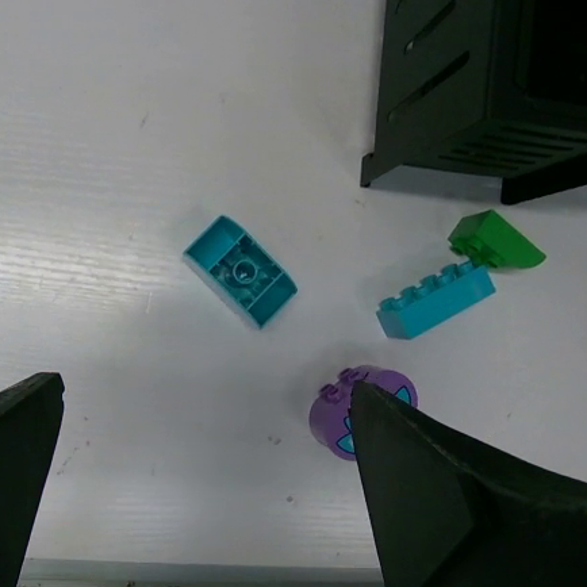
Asked which side of the teal brick @ (x=241, y=271) the lighter blue long brick @ (x=437, y=299) is on, which answer would be a lie, left or right?

Left.

If this photo were mirrored horizontally, which would appear on the right, the teal brick @ (x=241, y=271) or the green wedge?

The teal brick.

In the camera's view, which way, left or right, should the green wedge be pushed to move it away from the gripper?

Right.

Splitting the photo down the middle, which half would be safe to throw away if the lighter blue long brick @ (x=437, y=299) is needed, right or left?

Left.

